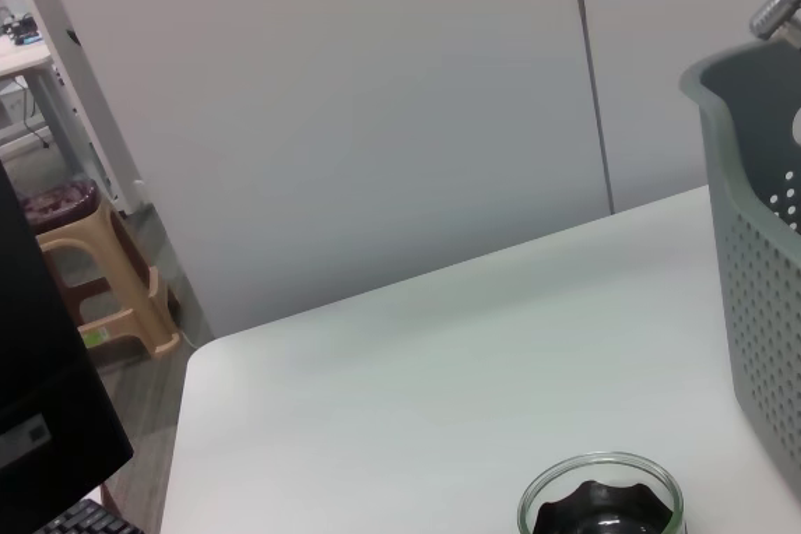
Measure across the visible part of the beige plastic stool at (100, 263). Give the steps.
Physical size ≈ 49.3 cm
Edges: (62, 186), (137, 337)
Apparent size = √((137 − 62)² + (337 − 186)²) = 169 px
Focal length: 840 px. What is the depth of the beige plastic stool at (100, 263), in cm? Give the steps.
Distance = focal length × physical size ÷ apparent size = 840 × 49.3 ÷ 169 = 245.0 cm
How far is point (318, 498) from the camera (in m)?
0.515
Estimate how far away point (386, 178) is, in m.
0.730
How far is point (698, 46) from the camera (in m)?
0.709
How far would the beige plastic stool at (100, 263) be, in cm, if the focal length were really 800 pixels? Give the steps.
Distance = focal length × physical size ÷ apparent size = 800 × 49.3 ÷ 169 = 233.4 cm
